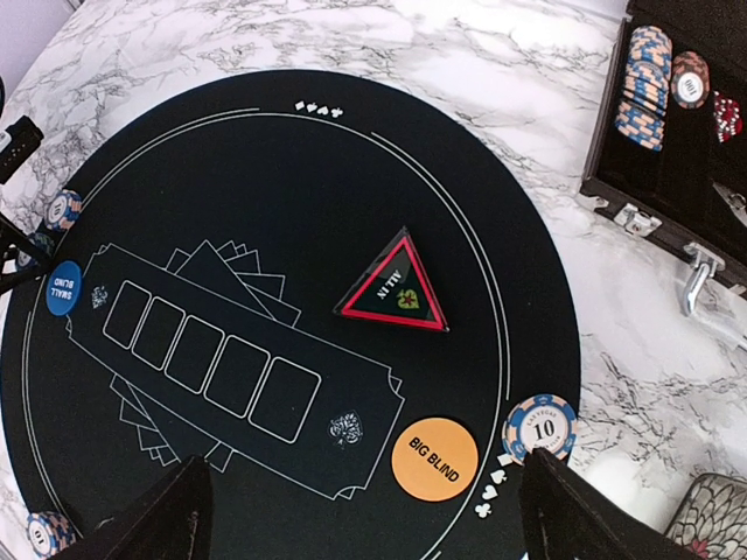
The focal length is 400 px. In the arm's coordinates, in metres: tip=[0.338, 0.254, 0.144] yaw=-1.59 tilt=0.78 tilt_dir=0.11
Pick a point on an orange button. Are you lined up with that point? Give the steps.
Orange button: at (434, 455)
Going straight down, the gripper lands at: (396, 439)
Offset right in the picture ≈ 0.022 m
Offset up in the picture ≈ -0.010 m
Picture right, in the arm's axes = (cos(yaw), sin(yaw)) = (cos(-1.59), sin(-1.59)) = (-0.019, -1.000)
Picture up, in the arm's axes = (-sin(yaw), cos(yaw)) = (1.000, -0.019)
Move = offset right * picture right + offset up * picture up = 0.022 * (-0.019, -1.000) + (-0.010) * (1.000, -0.019) = (-0.010, -0.022) m
Target = tip + move = (0.338, 0.254) + (-0.010, -0.022) = (0.328, 0.232) m
Length of the move = sqrt((-0.010)^2 + (-0.022)^2) = 0.024 m
Lined up (within 0.02 m)? 0.024 >= 0.02, so no
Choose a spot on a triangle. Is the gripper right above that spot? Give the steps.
Triangle: at (392, 292)
Going straight down, the gripper lands at: (396, 439)
Offset right in the picture ≈ 0.000 m
Offset up in the picture ≈ 0.086 m
Picture right, in the arm's axes = (cos(yaw), sin(yaw)) = (cos(-1.59), sin(-1.59)) = (-0.019, -1.000)
Picture up, in the arm's axes = (-sin(yaw), cos(yaw)) = (1.000, -0.019)
Move = offset right * picture right + offset up * picture up = 0.000 * (-0.019, -1.000) + 0.086 * (1.000, -0.019) = (0.086, -0.002) m
Target = tip + move = (0.338, 0.254) + (0.086, -0.002) = (0.424, 0.252) m
Length of the move = sqrt(0.086^2 + (-0.002)^2) = 0.086 m
Lined up (within 0.02 m)? 0.086 >= 0.02, so no
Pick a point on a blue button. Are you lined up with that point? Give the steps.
Blue button: at (65, 280)
Going straight down, the gripper lands at: (396, 439)
Offset right in the picture ≈ -0.275 m
Offset up in the picture ≈ 0.109 m
Picture right, in the arm's axes = (cos(yaw), sin(yaw)) = (cos(-1.59), sin(-1.59)) = (-0.019, -1.000)
Picture up, in the arm's axes = (-sin(yaw), cos(yaw)) = (1.000, -0.019)
Move = offset right * picture right + offset up * picture up = -0.275 * (-0.019, -1.000) + 0.109 * (1.000, -0.019) = (0.114, 0.273) m
Target = tip + move = (0.338, 0.254) + (0.114, 0.273) = (0.452, 0.527) m
Length of the move = sqrt(0.114^2 + 0.273^2) = 0.296 m
Lined up (within 0.02 m)? 0.296 >= 0.02, so no
